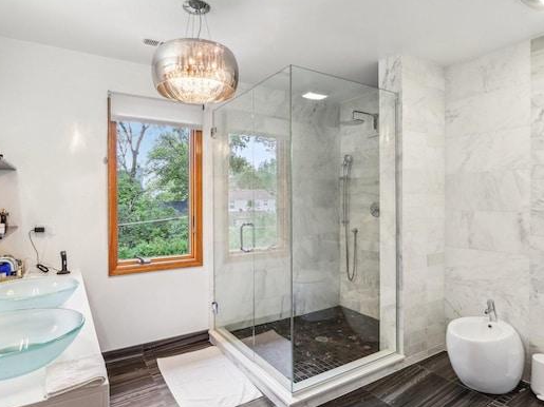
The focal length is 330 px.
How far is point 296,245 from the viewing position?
2825 mm

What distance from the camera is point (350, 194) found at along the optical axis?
3.24m

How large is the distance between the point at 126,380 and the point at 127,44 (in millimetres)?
2541

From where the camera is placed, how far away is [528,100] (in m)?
2.53

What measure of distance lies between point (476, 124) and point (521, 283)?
129 centimetres

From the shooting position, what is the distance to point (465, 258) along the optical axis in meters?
2.93

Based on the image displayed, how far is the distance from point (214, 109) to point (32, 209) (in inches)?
69.4

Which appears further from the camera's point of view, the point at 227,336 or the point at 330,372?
the point at 227,336

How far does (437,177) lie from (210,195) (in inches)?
82.7

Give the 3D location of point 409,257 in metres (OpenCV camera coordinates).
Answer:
(1.14, 0.45, 2.82)

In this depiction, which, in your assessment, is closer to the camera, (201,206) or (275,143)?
(275,143)

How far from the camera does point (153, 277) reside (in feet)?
9.65

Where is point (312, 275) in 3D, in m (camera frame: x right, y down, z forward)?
(0.36, 0.66, 3.05)

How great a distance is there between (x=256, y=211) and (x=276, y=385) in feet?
4.41

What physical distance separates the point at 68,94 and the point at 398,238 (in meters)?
2.92

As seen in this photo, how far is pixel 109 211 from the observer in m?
2.73

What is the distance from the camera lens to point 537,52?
248 cm

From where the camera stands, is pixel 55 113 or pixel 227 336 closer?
pixel 55 113

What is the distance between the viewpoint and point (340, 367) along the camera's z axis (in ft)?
8.39

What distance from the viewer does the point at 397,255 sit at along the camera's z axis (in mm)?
2825

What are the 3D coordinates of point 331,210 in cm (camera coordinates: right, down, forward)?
(56, 6, 319)
